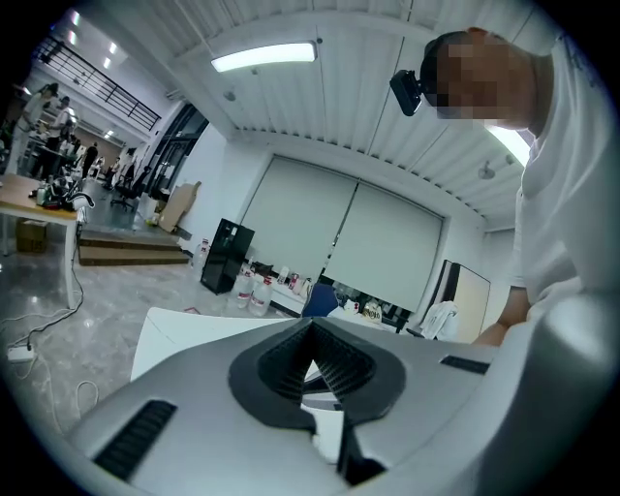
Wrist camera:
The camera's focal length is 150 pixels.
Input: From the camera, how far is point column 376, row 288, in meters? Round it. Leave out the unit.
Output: 2.4
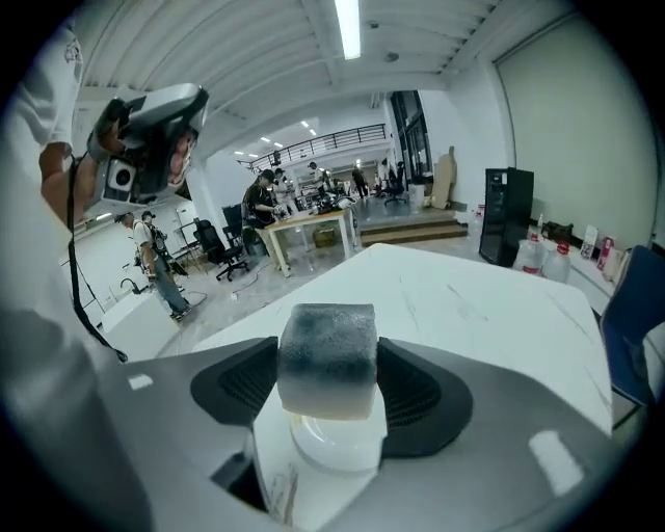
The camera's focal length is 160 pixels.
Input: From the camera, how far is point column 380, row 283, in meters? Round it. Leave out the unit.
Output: 0.4
